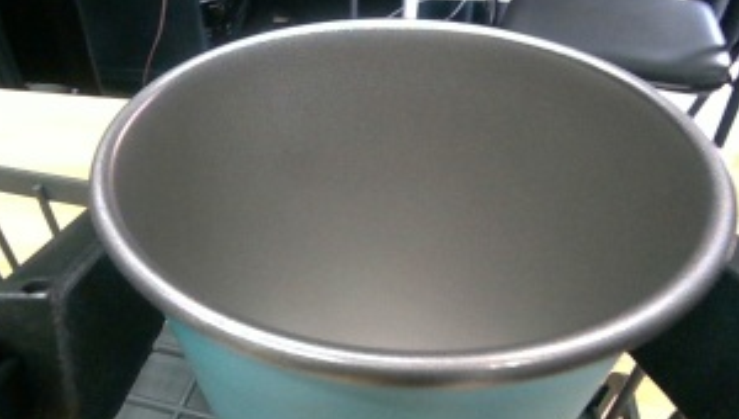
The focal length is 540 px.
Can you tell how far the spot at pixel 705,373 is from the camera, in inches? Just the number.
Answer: 3.0
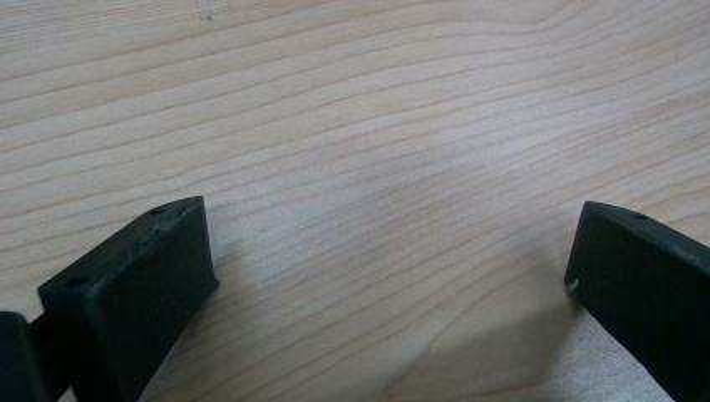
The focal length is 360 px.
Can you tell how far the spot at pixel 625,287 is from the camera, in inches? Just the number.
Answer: 2.8
